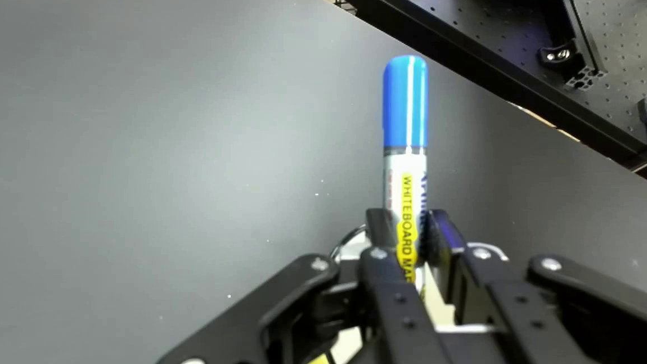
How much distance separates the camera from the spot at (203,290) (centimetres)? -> 24.5cm.
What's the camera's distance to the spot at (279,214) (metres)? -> 0.285m.
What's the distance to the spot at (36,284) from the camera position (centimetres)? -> 22.2cm.
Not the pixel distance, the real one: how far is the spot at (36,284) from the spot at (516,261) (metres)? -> 0.326m.
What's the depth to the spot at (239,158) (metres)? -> 0.297m.
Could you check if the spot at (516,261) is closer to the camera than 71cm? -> Yes.
